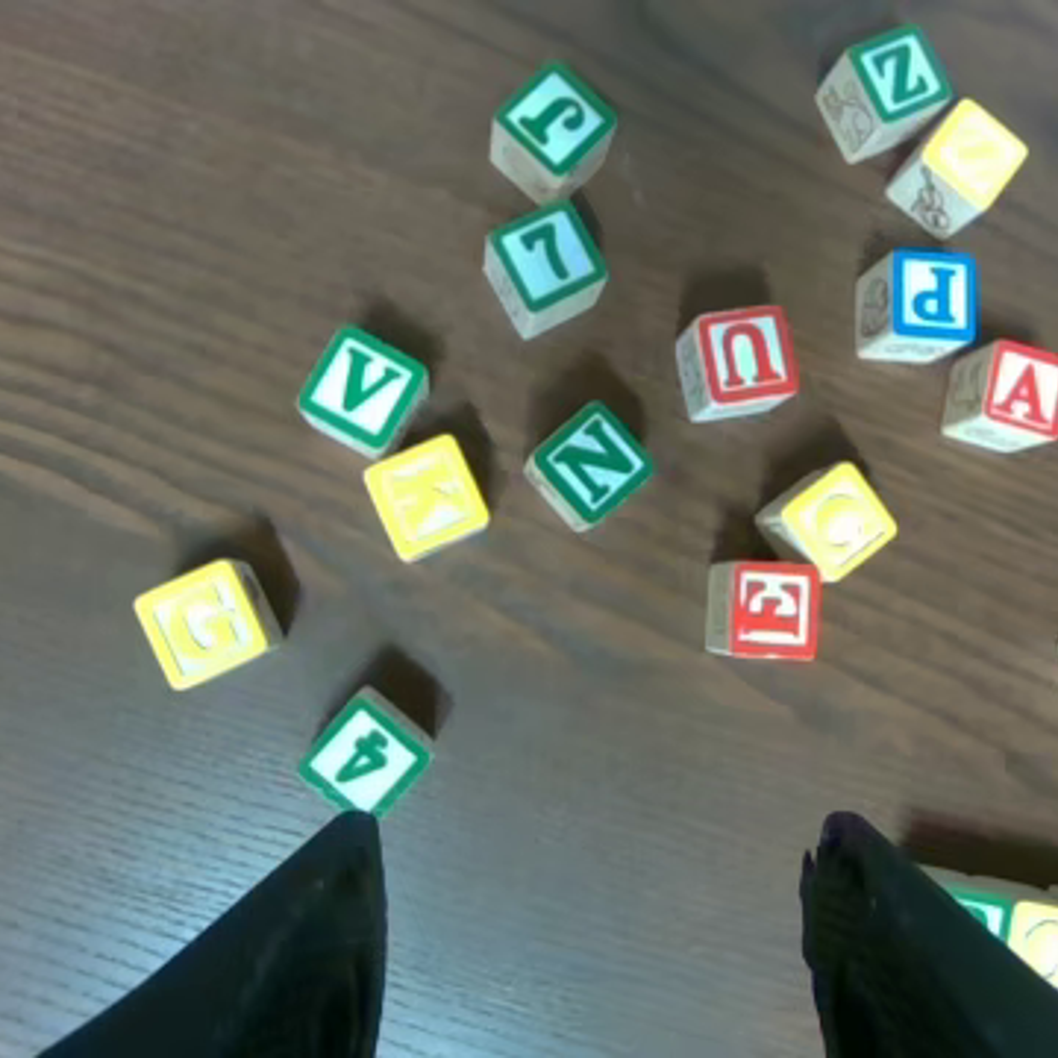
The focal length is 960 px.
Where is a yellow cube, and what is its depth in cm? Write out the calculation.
Position in the image: (427, 501)
Opposite edges: (405, 450), (447, 544)
Size in pixels = sqrt((447 - 405)^2 + (544 - 450)^2) = 103 px
Real size ≈ 3.1 cm
Distance from the camera = focal length * real size / size in pixels = 960 * 3.1 / 103 = 28.9 cm
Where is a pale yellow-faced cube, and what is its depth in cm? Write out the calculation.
Position in the image: (827, 524)
Opposite edges: (784, 556), (871, 491)
Size in pixels = sqrt((871 - 784)^2 + (556 - 491)^2) = 109 px
Real size ≈ 3.5 cm
Distance from the camera = focal length * real size / size in pixels = 960 * 3.5 / 109 = 30.8 cm
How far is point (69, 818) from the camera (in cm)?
29.8
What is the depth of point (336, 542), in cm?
31.6
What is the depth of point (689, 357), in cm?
32.0
